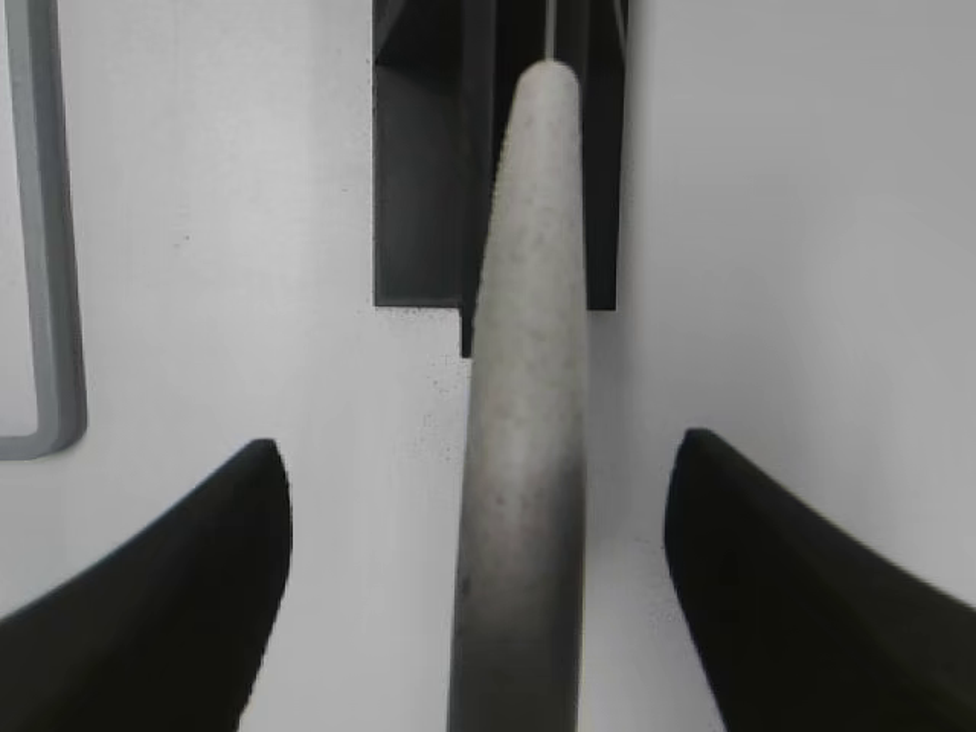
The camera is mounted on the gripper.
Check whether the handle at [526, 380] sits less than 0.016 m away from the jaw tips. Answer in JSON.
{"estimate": false}
